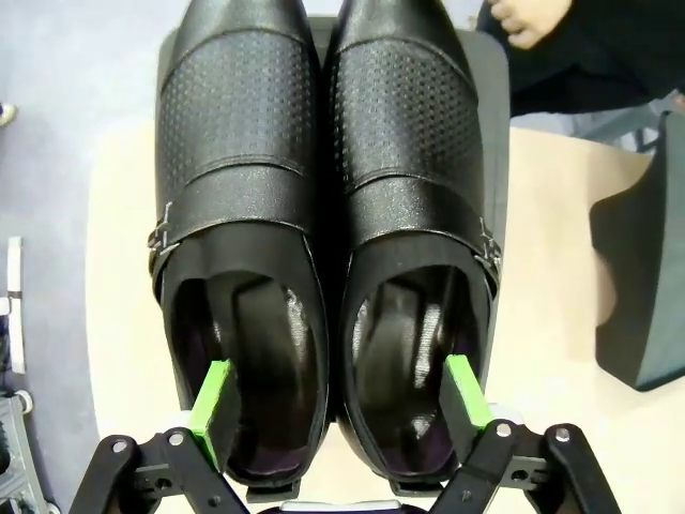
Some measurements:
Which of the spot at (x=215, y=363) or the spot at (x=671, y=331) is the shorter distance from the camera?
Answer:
The spot at (x=215, y=363)
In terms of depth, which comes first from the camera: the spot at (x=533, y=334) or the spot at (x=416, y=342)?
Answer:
The spot at (x=416, y=342)
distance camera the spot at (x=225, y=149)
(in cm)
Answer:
13.6 centimetres
